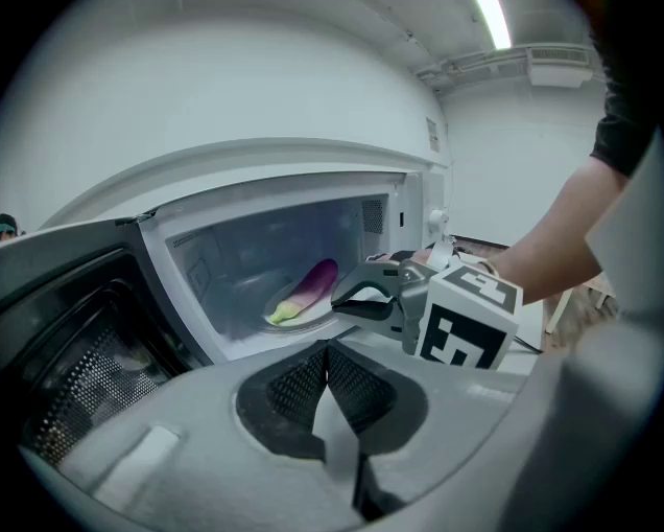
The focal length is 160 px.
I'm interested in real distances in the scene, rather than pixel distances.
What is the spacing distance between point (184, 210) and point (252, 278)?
1.048 ft

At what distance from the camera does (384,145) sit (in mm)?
1415

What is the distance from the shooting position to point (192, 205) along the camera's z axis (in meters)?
0.11

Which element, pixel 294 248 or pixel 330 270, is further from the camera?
pixel 294 248

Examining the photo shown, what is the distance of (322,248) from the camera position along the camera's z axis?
1.444 feet

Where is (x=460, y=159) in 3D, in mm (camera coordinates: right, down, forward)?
(2527, -2058, 2215)

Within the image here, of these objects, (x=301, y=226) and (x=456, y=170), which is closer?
(x=301, y=226)

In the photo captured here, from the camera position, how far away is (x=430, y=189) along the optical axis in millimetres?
215

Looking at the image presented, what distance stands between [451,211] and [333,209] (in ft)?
12.06

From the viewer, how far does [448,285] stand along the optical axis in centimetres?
8.8

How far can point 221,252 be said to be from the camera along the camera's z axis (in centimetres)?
33.7

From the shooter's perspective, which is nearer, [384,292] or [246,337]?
[384,292]

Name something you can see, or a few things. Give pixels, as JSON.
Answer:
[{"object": "plate", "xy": [300, 320]}]

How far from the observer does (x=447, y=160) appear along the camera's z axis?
229.5cm

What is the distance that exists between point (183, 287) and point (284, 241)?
0.31 m

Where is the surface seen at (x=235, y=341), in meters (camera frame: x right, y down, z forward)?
(-0.146, 0.115, 0.204)

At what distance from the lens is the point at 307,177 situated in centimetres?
15.1

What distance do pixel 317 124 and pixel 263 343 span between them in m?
1.47
